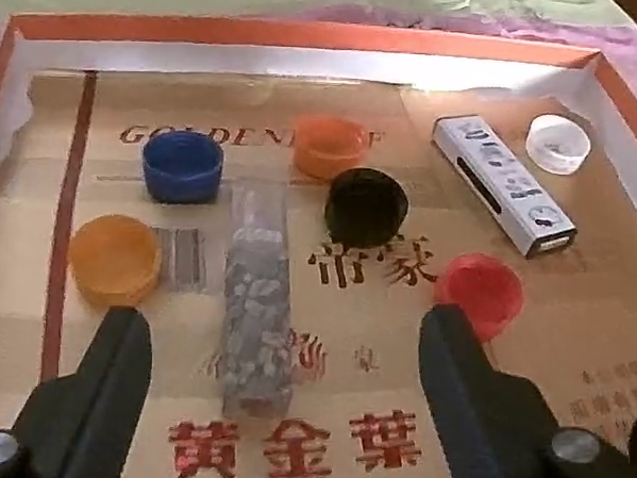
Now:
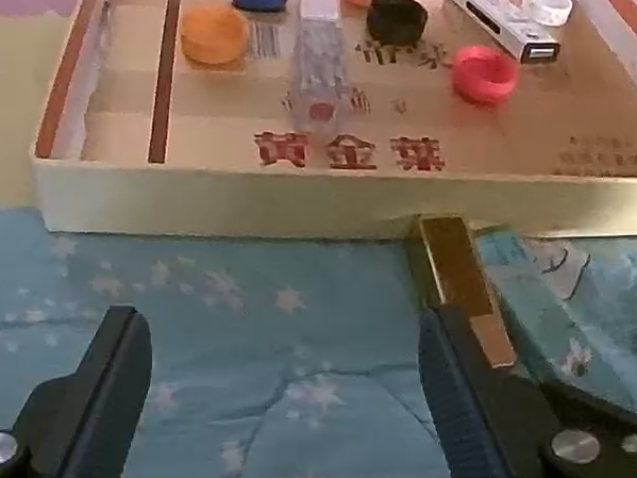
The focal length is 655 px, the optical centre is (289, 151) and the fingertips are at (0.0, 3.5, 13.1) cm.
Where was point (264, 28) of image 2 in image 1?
[186, 235]
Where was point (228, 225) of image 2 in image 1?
out of view
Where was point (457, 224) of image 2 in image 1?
out of view
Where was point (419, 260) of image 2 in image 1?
out of view
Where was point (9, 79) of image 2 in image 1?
out of view
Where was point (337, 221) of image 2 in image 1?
out of view
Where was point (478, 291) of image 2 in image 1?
out of view
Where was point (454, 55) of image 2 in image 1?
[440, 261]
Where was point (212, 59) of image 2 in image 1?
[115, 295]
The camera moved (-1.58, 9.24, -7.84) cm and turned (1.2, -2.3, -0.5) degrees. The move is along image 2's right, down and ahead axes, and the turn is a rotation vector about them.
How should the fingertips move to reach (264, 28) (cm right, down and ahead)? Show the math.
In image 1: (186, 235)
Lens distortion: small
Without the rotation = (186, 235) rotated by (-1.2, 2.3, 0.5) degrees = (212, 248)
Parallax in y = 248 − 28 = 220 px
Pixels from centre = 248 − 151 = 97 px
Depth = (focal length × move down − pixels from centre × move ahead) / parallax = (655 × 9.24 − 97 × (-7.84)) / 220 = (6052.2 − (-760.48)) / 220 = 6812.68 / 220 = 31.0 cm
Right of the camera = (x − centre x) × depth / focal length = (264 − 289) × 31.0 / 655 = -1.2 cm
Down from the camera = (y − centre y) × depth / focal length = (28 − 151) × 31.0 / 655 = -5.8 cm
Offset = (right, down, depth) − fingertips = (-1.2, -5.8, 31.0) − (0.0, 3.5, 13.1) = (-1.2, -9.3, 17.9) cm
Would closing now pinch that exact spot? no
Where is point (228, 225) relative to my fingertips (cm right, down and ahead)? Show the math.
In image 1: out of view, so can't triangulate
Depth by eye ≈ 21.4 cm
Right of the camera = (x − centre x) × depth / focal length = (228 − 289) × 21.4 / 655 = -2.0 cm
Down from the camera = (y − centre y) × depth / focal length = (225 − 151) × 21.4 / 655 = 2.4 cm
Offset = (right, down, depth) − fingertips = (-2.0, 2.4, 21.4) − (0.0, 3.5, 13.1) = (-2.0, -1.1, 8.3) cm
Would closing now pinch that exact spot? no
